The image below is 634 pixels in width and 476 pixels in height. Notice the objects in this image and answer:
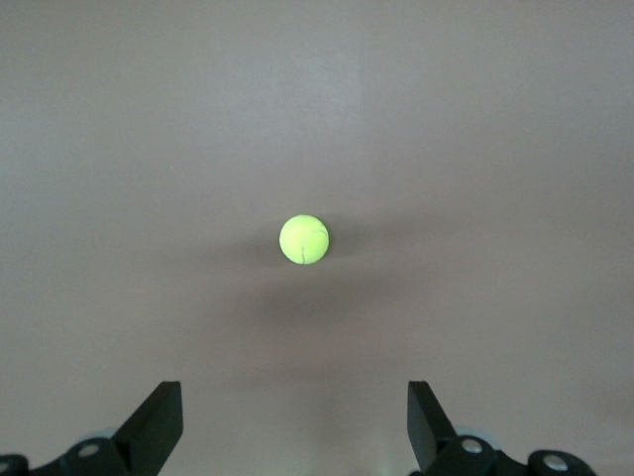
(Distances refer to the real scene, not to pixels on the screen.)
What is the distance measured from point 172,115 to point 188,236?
0.543ft

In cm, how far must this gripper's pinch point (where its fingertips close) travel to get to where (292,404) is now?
48.5

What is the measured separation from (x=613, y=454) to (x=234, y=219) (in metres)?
0.736

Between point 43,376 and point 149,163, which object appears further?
point 43,376

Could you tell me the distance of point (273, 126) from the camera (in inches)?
20.41

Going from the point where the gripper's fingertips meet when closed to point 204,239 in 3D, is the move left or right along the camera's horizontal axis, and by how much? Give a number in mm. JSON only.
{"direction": "left", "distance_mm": 155}

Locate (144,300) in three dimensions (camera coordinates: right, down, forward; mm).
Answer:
(-260, 87, 566)

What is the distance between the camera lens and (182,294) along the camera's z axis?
22.22 inches

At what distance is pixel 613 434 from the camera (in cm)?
63.6

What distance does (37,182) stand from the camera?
52.5 cm

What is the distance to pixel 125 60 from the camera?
49.6 centimetres

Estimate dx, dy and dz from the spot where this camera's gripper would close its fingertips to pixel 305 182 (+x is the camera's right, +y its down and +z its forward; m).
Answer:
(-0.010, -0.145, 0.371)

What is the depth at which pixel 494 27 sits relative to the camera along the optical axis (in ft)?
1.634

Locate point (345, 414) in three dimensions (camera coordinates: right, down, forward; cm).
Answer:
(4.0, 27.5, 61.4)

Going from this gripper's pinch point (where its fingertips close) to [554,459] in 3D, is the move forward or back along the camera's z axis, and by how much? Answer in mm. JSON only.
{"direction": "back", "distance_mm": 67}

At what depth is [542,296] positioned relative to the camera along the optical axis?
58.0 cm

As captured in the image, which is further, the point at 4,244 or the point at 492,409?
the point at 492,409

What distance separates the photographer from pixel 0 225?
1.760 ft

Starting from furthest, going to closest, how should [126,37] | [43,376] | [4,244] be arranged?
1. [43,376]
2. [4,244]
3. [126,37]

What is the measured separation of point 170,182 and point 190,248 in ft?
0.313

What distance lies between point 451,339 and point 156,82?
55.9cm

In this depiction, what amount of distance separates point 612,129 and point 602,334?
311 millimetres

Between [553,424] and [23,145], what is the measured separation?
904mm

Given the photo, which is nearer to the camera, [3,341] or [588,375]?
[3,341]

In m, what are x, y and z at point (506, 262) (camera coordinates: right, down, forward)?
(0.277, 0.030, 0.567)

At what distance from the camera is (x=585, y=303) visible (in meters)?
0.584

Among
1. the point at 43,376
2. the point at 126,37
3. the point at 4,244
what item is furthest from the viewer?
the point at 43,376
